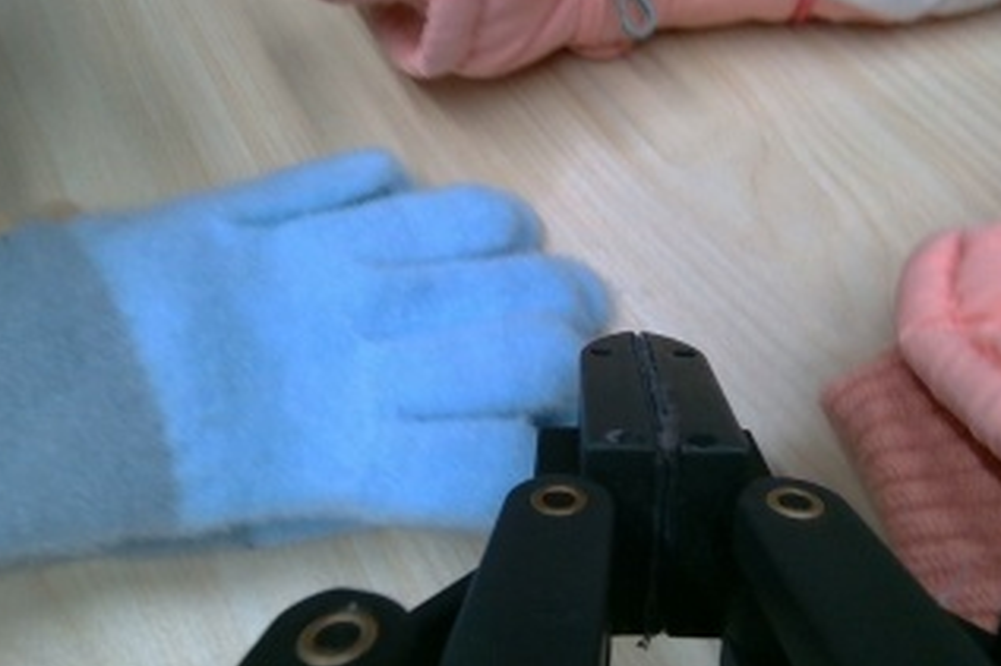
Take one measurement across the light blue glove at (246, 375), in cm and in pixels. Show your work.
Actual size ≈ 6.1 cm
Endpoints: (229, 191), (263, 540)
Size in pixels = √((263 − 229)² + (540 − 191)²) = 351 px
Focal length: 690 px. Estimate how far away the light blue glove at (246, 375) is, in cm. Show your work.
Depth = focal length × actual size / size in pixels = 690 × 6.1 / 351 = 12.0 cm
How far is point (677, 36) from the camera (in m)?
0.183
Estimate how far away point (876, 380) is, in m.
0.112
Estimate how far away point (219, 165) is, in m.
0.163
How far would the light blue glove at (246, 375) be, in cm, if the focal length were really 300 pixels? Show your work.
Depth = focal length × actual size / size in pixels = 300 × 6.1 / 351 = 5.2 cm
